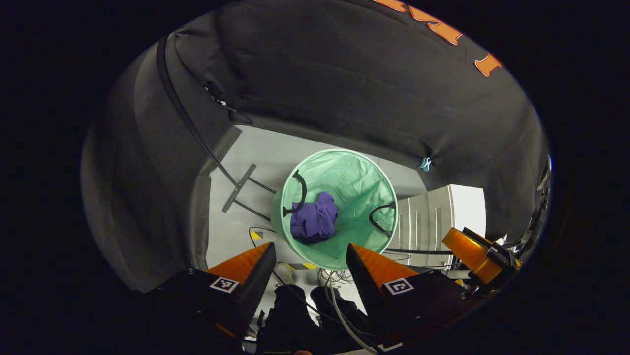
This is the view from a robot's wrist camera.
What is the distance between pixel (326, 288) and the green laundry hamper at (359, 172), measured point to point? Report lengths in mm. 692 mm.
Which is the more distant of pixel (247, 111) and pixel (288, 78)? Pixel (247, 111).
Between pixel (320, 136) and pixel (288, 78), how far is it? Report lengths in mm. 498 mm.
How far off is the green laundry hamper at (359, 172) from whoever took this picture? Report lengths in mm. 567 mm.
